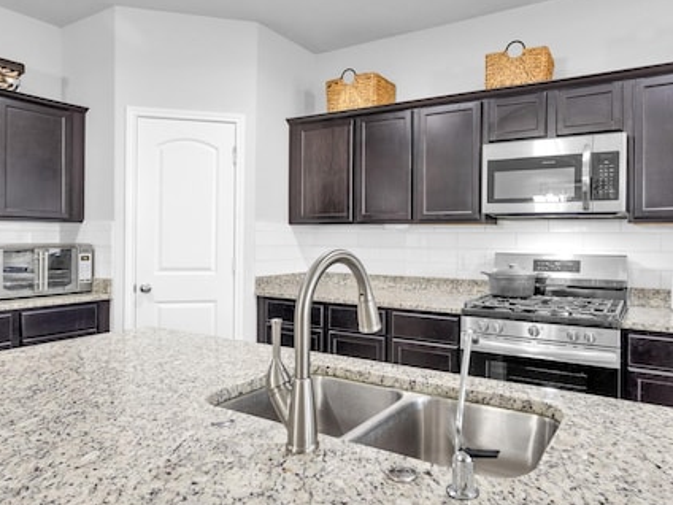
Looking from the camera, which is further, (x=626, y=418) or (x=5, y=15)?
(x=5, y=15)

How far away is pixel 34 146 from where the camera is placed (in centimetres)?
360

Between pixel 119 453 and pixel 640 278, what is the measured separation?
2866mm

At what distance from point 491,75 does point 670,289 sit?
1669 millimetres

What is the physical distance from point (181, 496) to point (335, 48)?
12.9 ft

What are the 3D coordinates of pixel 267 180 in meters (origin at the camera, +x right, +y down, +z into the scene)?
(-0.50, -0.54, 3.88)

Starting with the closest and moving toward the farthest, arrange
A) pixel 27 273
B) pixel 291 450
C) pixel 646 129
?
pixel 291 450
pixel 646 129
pixel 27 273

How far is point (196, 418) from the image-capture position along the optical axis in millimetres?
1122

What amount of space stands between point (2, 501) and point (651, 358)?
239cm

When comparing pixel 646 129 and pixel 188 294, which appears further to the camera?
pixel 188 294

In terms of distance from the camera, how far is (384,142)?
3.47m

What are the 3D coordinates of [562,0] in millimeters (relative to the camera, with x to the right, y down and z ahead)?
(1474, -1636, 3127)

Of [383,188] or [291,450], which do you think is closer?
[291,450]

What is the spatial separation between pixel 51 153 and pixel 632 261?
3.85 metres

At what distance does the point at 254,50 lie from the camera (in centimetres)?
375

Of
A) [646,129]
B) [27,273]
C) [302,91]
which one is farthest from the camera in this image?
[302,91]

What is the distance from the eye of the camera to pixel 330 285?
3943mm

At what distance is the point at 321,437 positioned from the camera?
994mm

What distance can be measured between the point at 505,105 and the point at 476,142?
0.27 m

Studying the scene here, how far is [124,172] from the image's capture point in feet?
11.9

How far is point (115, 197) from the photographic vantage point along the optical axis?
364 cm

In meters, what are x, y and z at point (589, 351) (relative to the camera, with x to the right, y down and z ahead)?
(1.23, 0.48, 2.31)

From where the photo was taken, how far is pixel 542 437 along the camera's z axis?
1138mm
